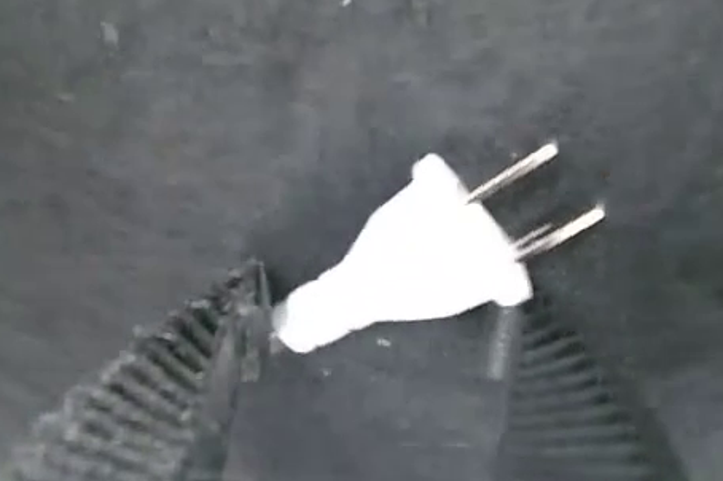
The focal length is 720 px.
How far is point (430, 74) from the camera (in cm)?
10.2
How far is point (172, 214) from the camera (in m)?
0.114
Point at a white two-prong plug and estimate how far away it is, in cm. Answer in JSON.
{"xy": [430, 255], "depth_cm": 11.0}
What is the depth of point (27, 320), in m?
0.124
